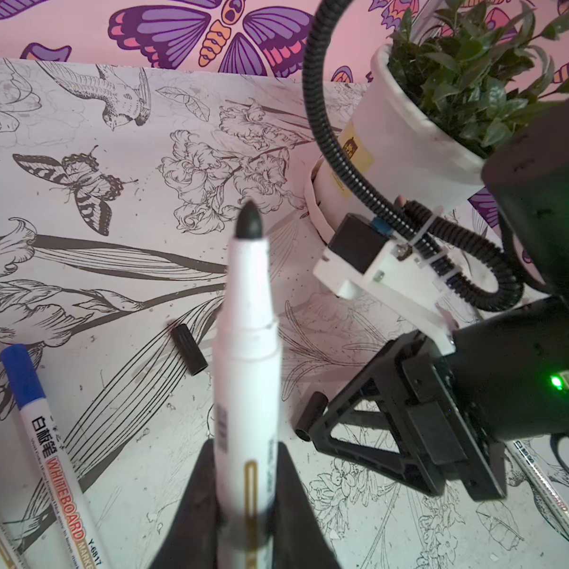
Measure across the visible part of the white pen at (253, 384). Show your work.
True span ≈ 1.2 cm
Edge pixels: (214, 384), (280, 384)
Apparent span = 280 − 214 = 66 px
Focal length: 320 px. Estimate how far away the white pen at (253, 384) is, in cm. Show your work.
Distance = focal length × true span ÷ apparent span = 320 × 1.2 ÷ 66 = 5.8 cm
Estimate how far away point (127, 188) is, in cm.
28.9
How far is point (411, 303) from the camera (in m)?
0.19
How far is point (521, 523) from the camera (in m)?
0.28
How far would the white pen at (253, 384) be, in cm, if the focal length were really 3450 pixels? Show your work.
Distance = focal length × true span ÷ apparent span = 3450 × 1.2 ÷ 66 = 62.7 cm
